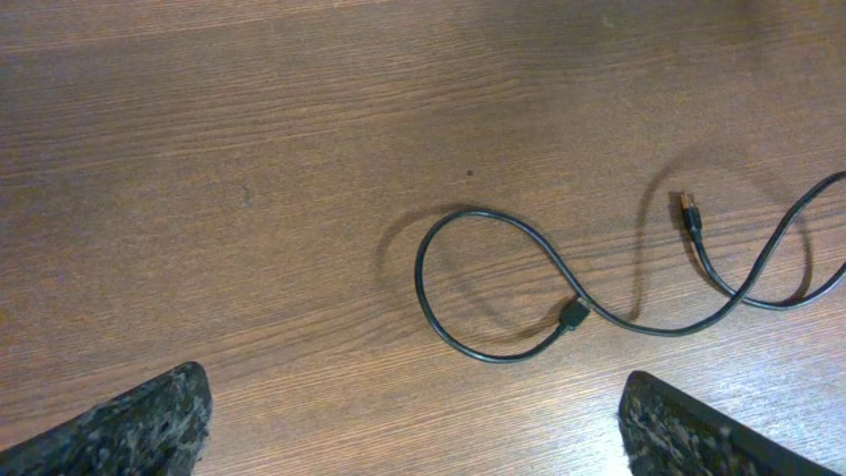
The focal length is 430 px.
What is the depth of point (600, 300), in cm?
34.1
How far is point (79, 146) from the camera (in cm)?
32.1
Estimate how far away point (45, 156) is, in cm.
31.7
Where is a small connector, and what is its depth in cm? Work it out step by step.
Location: (574, 312)
Edges: (562, 325), (584, 303)
Size in the image = √((584 − 562)² + (325 − 303)²) = 31 px
Actual size ≈ 2.5 cm
Distance = focal length × actual size / size in the image = 430 × 2.5 / 31 = 34.7 cm
